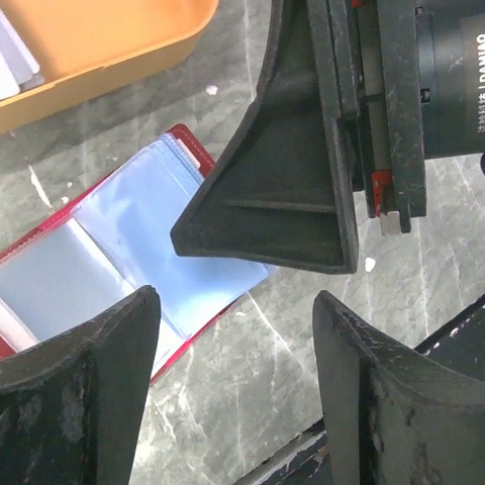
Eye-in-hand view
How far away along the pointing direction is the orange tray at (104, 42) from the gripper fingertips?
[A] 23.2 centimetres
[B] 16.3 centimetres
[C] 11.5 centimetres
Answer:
B
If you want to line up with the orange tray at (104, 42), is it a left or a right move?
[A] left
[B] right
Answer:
A
